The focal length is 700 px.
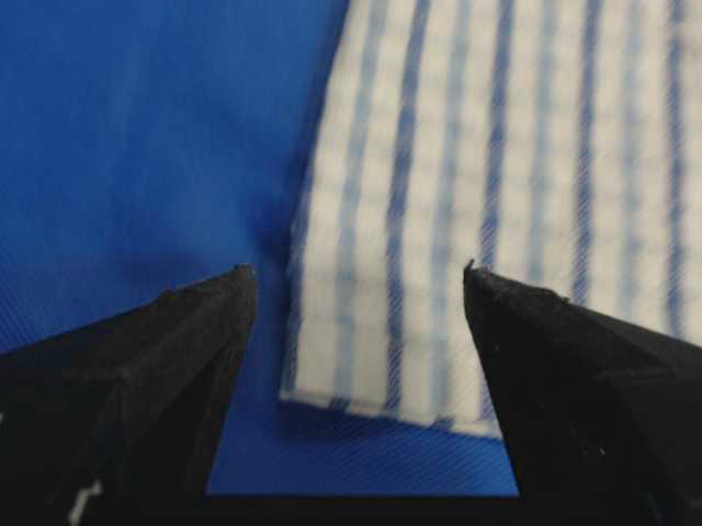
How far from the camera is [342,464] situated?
18.1 centimetres

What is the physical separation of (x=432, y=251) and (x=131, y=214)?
0.08 meters

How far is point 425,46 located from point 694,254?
3.97 inches

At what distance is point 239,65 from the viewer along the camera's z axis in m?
0.20

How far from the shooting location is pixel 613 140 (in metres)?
0.21

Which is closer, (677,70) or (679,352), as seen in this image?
(679,352)

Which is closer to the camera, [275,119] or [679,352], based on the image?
[679,352]

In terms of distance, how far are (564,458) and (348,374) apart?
75 mm

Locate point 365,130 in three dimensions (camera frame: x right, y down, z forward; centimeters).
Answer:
(0.8, -3.6, 19.8)

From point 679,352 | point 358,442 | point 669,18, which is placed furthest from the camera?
point 669,18

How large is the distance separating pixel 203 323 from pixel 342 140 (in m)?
0.09

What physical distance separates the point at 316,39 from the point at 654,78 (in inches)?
4.18

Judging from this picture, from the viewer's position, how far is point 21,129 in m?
0.19

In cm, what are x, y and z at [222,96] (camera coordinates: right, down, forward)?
(-3.3, -4.6, 19.9)

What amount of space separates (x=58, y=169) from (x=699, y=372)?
164mm

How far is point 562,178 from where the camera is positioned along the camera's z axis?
0.20m

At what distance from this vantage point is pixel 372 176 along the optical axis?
7.66 inches

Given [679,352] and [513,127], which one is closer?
[679,352]

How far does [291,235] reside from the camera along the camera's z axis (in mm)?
192

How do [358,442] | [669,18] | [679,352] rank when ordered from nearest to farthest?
[679,352] → [358,442] → [669,18]

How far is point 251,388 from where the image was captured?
0.598ft

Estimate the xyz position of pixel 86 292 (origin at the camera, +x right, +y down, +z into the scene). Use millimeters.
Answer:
(-66, 9, 183)

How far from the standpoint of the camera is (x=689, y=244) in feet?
0.68
